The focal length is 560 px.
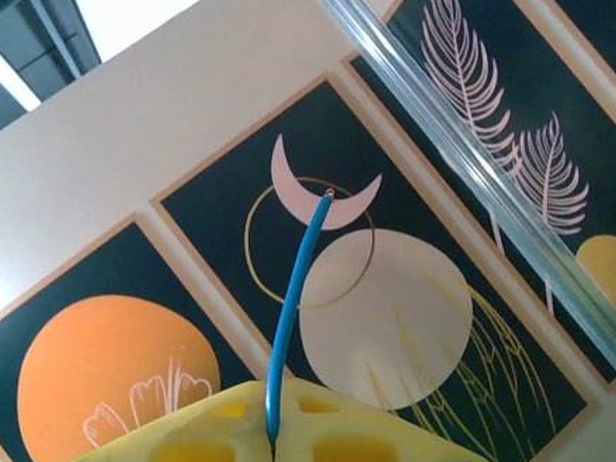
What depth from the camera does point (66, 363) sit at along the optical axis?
70.6 centimetres

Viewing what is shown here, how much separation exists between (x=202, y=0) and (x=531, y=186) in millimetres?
541

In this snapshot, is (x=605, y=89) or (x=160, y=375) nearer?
(x=605, y=89)

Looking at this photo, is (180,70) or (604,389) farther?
(604,389)

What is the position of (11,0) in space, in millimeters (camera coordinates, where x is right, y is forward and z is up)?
(-1330, 2329, 1035)

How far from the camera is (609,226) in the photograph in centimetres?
72.8

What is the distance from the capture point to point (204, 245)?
2.495 ft

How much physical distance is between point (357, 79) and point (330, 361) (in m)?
0.412

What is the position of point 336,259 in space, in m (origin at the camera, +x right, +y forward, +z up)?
(0.039, 0.798, -0.039)

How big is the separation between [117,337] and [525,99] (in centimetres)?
60.1

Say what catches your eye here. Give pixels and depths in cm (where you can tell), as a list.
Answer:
- patterned wall (134,129): 75.3 cm
- thin blue flexible wire (295,298)

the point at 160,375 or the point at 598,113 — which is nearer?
the point at 598,113

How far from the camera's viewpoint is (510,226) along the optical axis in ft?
2.761

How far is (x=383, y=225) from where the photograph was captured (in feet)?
2.681

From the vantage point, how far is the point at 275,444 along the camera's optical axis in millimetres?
70

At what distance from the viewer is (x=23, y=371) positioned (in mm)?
693

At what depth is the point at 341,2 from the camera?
0.807 metres

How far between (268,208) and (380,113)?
0.223 m
